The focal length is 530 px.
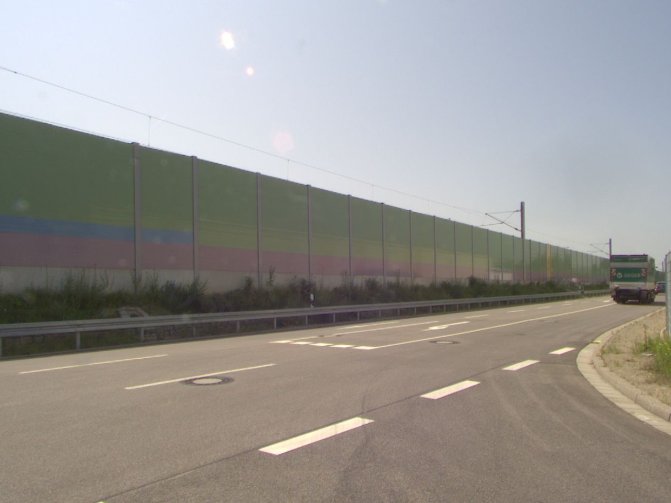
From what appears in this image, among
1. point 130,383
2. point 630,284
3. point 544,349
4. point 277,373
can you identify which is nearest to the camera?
point 130,383

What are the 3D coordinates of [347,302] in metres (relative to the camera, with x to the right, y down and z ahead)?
(0.67, 2.71, 28.92)

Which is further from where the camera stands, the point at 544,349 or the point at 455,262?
the point at 455,262

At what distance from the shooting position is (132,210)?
20.1 metres

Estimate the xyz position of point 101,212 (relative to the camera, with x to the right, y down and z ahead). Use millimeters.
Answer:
(-8270, -1312, 19151)

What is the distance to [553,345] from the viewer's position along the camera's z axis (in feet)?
45.5

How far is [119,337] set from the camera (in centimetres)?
1647

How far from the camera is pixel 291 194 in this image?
27415 mm

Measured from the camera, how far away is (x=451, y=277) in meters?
42.7

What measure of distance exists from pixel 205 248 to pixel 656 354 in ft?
56.8

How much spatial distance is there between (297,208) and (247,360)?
17.5 metres

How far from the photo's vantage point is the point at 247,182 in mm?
25024

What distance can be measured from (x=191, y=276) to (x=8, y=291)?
6.96 m

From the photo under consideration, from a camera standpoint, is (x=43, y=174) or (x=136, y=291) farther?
(x=136, y=291)

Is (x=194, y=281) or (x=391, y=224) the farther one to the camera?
(x=391, y=224)

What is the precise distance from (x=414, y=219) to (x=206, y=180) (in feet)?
61.5

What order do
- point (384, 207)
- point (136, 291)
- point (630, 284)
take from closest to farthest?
1. point (136, 291)
2. point (384, 207)
3. point (630, 284)

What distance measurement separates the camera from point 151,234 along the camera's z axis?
20.7 metres

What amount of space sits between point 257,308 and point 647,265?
30765 mm

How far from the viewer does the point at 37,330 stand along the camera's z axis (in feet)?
46.1

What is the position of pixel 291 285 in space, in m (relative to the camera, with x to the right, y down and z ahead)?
(-2.19, 1.67, 26.66)

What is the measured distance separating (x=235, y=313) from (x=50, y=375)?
34.9ft

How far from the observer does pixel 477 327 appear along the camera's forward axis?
1948 centimetres
